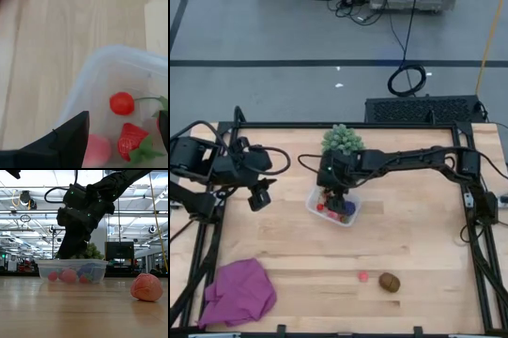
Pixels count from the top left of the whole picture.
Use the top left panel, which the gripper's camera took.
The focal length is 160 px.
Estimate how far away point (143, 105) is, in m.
0.169
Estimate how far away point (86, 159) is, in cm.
14.7
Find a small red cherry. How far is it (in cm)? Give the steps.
Location: (121, 103)
Edges: (109, 103), (134, 103)
Apparent span = 134 - 109 = 25 px
Actual span ~ 2.5 cm
Distance from the camera = focal length * actual span / apparent span = 160 * 2.5 / 25 = 16.0 cm
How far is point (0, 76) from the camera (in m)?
0.234
